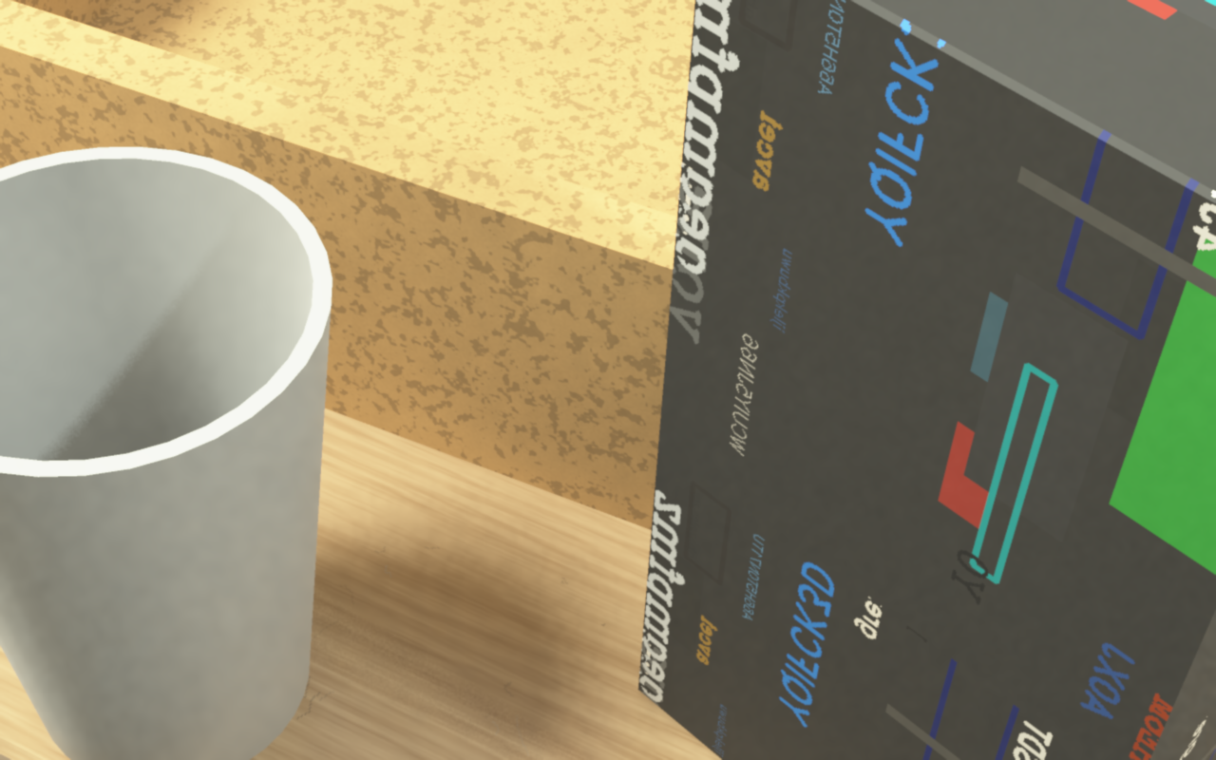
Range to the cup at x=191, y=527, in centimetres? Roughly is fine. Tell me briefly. Around 29 centimetres.
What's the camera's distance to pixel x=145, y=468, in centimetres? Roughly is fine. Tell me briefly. Pixel x=145, y=468 sits about 28 centimetres away.
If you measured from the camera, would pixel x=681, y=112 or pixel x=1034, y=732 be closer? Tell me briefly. It looks like pixel x=1034, y=732 is nearer.
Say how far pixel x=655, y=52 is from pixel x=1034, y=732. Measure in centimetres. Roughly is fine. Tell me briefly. They're about 27 centimetres apart.
